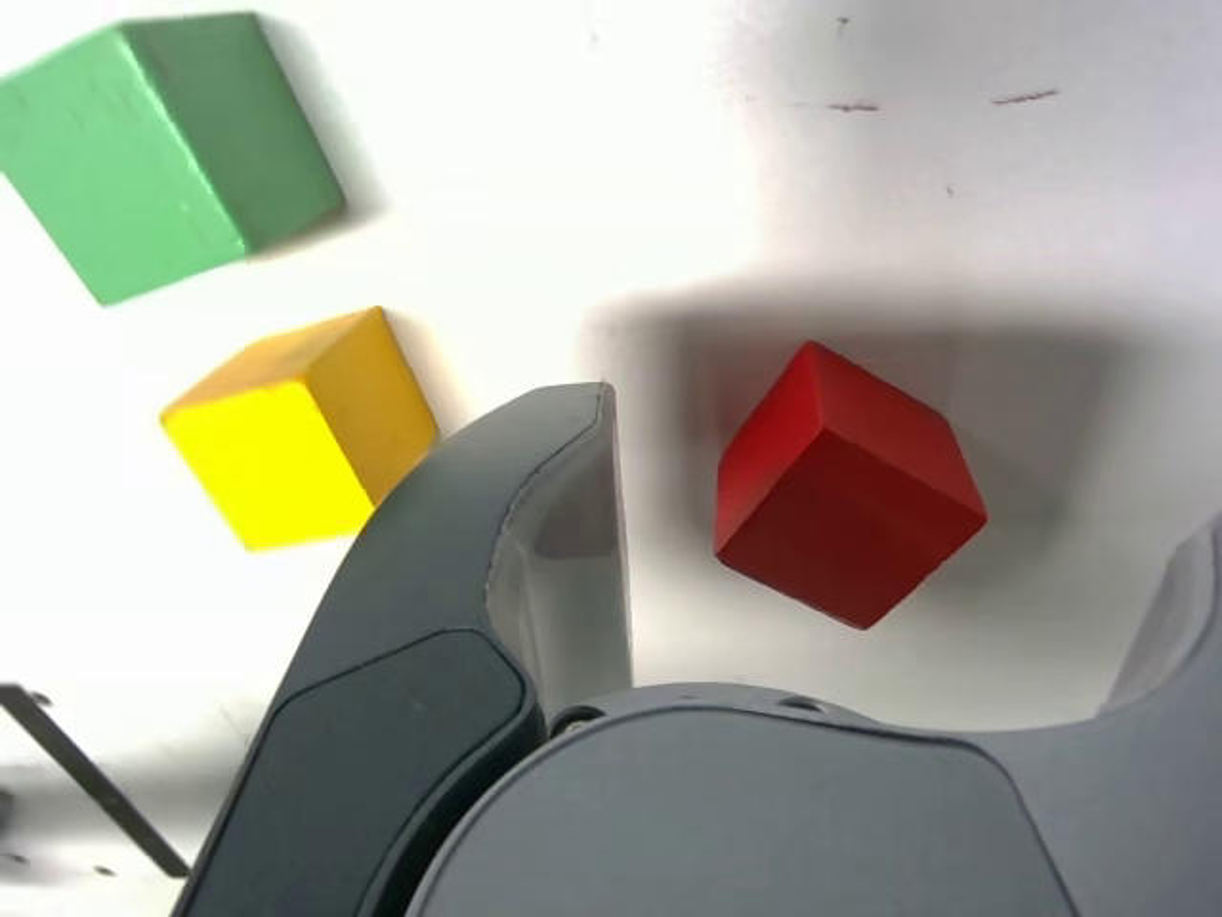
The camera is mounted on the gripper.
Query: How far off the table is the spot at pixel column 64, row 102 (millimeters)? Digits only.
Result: 40
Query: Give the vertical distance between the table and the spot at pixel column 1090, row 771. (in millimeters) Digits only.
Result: 127
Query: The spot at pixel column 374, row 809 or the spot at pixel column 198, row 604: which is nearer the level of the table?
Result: spot at pixel column 198, row 604
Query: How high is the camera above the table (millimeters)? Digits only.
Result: 165
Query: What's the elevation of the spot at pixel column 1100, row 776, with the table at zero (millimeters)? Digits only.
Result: 127
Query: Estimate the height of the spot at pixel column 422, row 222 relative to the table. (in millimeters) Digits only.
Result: 0
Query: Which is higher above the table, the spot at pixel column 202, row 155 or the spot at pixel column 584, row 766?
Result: spot at pixel column 584, row 766
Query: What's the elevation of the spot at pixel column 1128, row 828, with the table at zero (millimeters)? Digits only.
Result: 131
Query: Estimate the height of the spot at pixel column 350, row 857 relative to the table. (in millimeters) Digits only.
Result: 137
